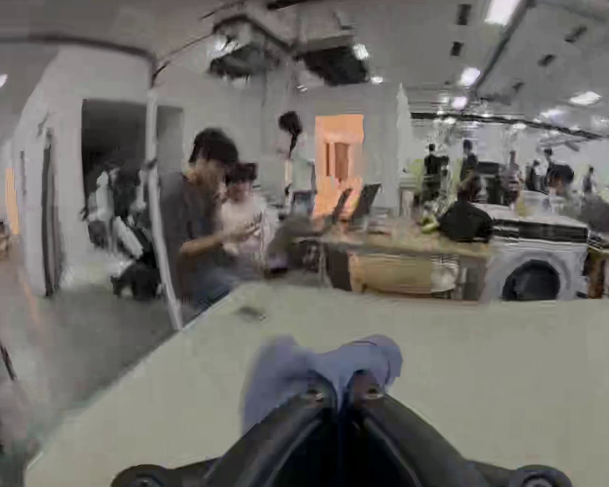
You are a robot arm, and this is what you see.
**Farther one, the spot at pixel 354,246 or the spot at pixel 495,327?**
spot at pixel 354,246

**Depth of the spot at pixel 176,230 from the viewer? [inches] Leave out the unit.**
48.4

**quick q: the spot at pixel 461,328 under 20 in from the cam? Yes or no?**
no

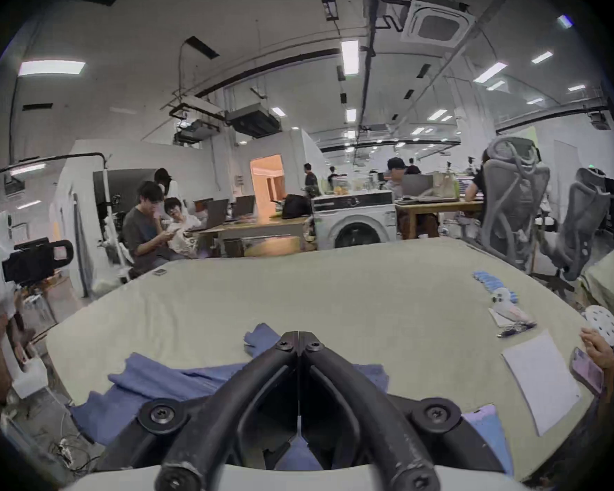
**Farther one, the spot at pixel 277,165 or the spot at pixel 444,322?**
spot at pixel 277,165

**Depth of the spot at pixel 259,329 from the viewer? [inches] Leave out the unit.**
18.1

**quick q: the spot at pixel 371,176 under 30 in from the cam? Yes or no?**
no

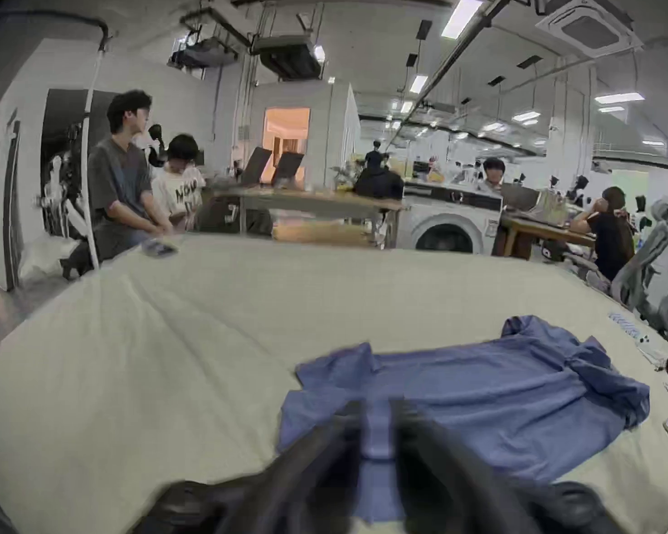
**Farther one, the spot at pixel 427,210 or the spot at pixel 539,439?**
spot at pixel 427,210

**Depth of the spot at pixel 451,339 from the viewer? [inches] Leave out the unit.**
16.3

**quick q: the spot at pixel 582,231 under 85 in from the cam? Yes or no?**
yes

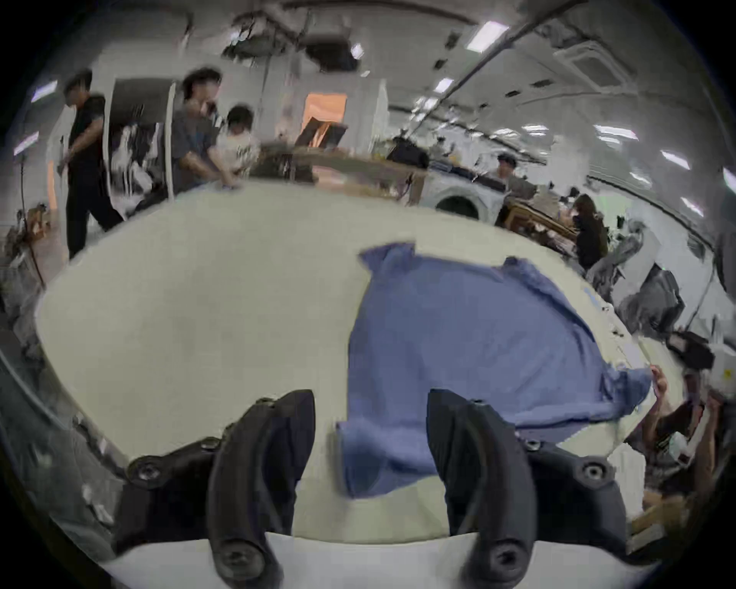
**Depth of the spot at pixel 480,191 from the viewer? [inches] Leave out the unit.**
48.9

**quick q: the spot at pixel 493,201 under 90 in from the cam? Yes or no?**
yes

